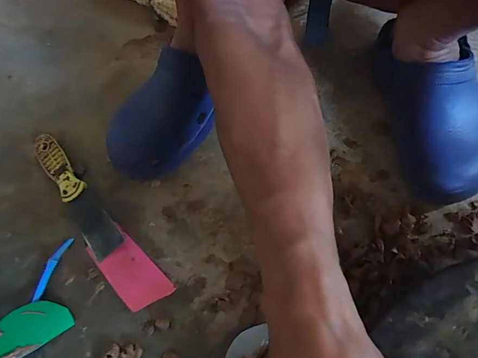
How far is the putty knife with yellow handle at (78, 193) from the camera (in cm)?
41.9
